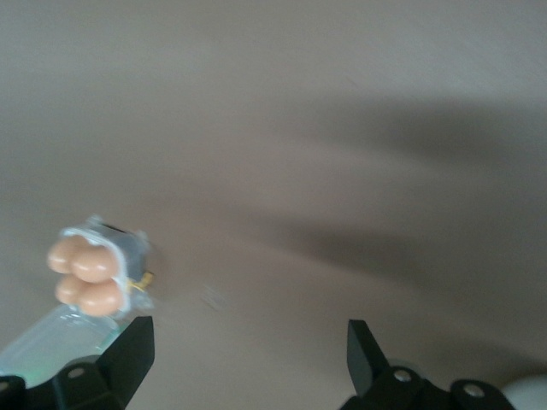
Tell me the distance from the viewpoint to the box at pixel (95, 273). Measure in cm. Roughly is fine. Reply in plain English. In camera coordinates, the box at pixel (95, 273) has a depth of 35 cm.
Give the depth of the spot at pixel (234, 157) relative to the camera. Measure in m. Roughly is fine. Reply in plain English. From where the picture was taken, the spot at pixel (234, 157) is about 0.30 m away.
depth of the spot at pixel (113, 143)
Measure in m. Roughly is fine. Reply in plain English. The spot at pixel (113, 143) sits 0.37 m from the camera.
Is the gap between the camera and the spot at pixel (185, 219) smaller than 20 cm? no
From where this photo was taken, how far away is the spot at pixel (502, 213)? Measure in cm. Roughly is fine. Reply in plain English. The distance between the lens and the spot at pixel (502, 213) is 22 cm.
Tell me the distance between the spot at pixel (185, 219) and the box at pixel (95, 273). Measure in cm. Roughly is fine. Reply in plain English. As the crow flies, the spot at pixel (185, 219) to the box at pixel (95, 273) is 11 cm.
